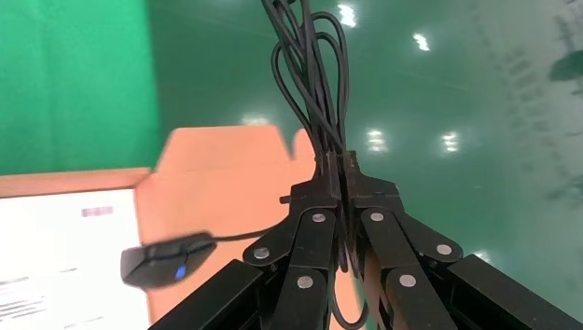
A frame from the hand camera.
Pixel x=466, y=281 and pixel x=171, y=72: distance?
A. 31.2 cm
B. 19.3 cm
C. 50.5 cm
C

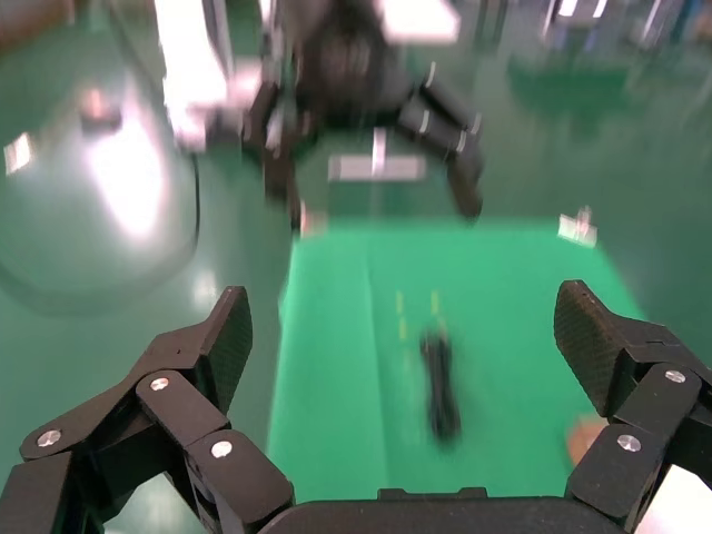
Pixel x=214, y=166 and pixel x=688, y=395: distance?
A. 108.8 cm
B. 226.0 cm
A

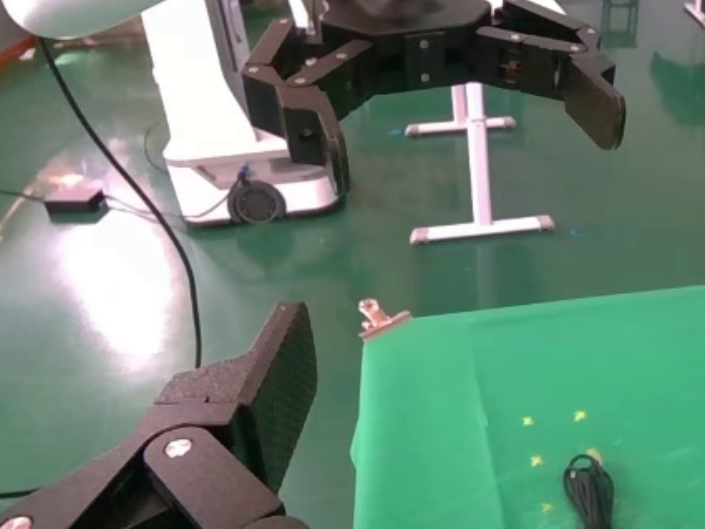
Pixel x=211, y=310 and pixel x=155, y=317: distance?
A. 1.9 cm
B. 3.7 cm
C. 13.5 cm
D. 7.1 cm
D

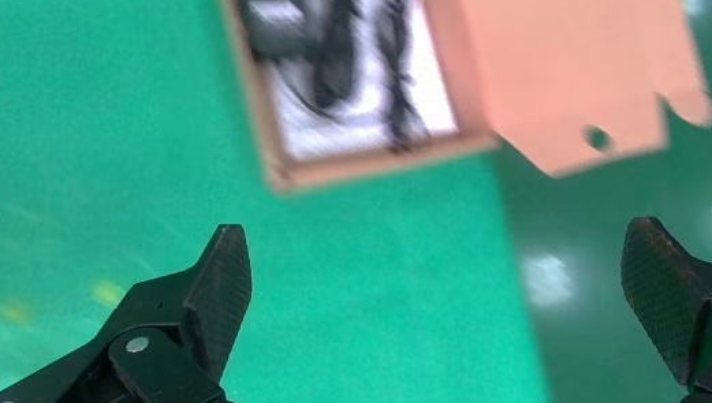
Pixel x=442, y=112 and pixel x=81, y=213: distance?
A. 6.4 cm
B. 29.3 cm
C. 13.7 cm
B

